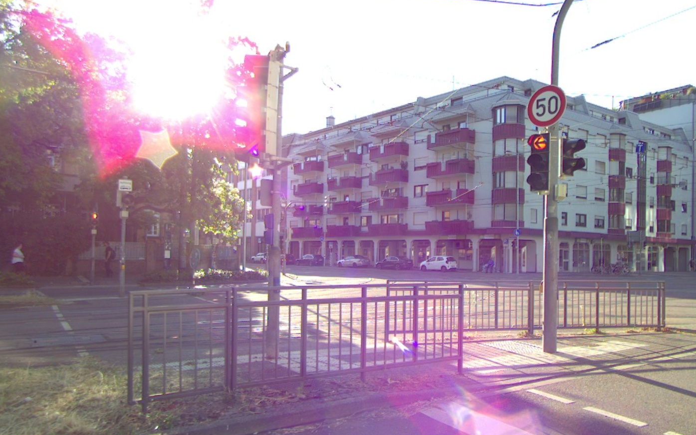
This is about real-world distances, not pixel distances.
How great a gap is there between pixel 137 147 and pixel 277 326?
16.7 metres

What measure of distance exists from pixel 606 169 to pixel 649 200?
10.3 meters

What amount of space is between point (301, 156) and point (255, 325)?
59.4 m

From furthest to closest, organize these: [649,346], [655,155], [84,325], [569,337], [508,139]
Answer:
[655,155], [508,139], [84,325], [569,337], [649,346]

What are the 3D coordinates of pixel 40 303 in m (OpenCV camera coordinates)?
(-7.97, 2.14, 12.39)

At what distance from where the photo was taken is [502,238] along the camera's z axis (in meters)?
44.4

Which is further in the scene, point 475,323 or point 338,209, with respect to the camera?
point 338,209

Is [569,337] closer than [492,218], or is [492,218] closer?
[569,337]

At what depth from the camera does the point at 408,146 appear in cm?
5338

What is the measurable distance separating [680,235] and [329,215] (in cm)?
4298

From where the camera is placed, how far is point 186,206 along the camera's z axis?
23.8 metres

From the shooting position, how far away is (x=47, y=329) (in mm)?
8662

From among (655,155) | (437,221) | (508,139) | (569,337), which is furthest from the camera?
(655,155)

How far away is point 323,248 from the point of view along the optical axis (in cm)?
6121

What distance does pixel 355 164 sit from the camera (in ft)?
195

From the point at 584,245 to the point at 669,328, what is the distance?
153 ft

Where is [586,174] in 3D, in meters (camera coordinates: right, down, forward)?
(24.68, -4.20, 52.11)

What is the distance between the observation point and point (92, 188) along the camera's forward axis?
86.3 feet

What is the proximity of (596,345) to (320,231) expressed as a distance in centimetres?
5654

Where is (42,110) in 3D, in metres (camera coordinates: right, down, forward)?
(-12.84, -4.31, 20.43)

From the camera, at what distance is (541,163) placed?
7.30 m

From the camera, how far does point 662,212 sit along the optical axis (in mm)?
60029

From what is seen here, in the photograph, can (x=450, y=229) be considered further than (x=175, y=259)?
Yes
